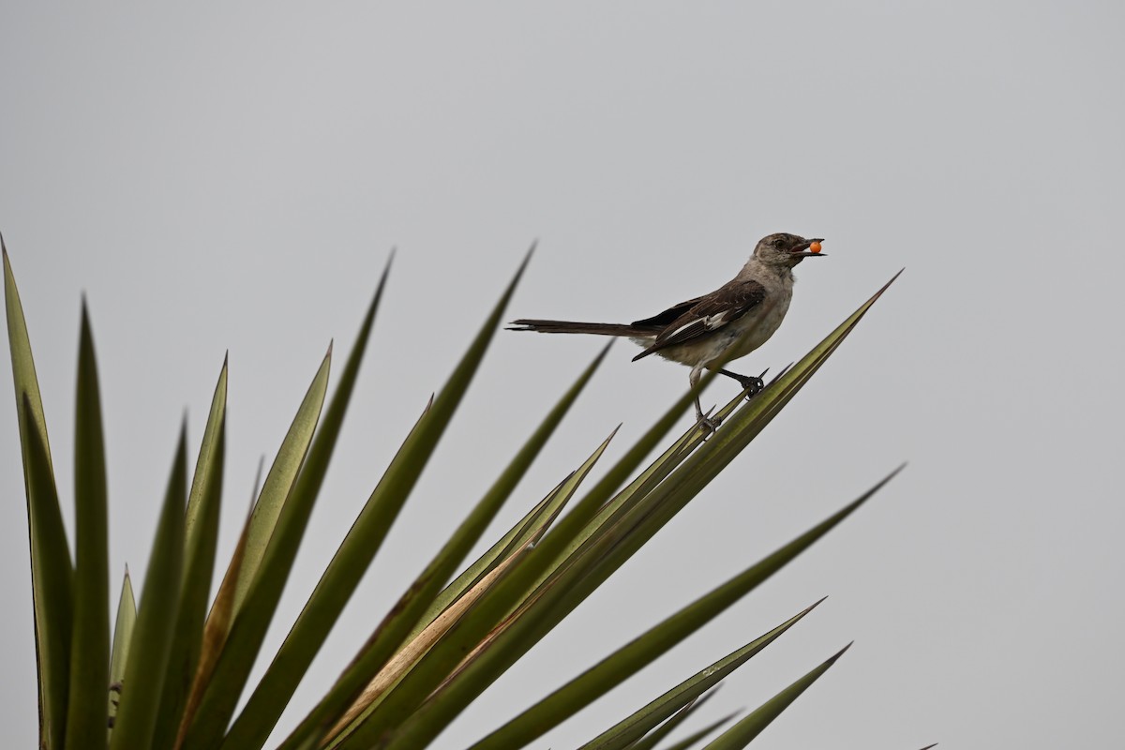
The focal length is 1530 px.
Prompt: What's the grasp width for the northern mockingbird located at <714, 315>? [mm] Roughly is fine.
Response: ~77 millimetres.

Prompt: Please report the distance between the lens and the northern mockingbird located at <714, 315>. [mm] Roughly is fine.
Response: ~1077 millimetres.

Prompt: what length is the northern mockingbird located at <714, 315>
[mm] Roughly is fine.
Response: ~225 millimetres.

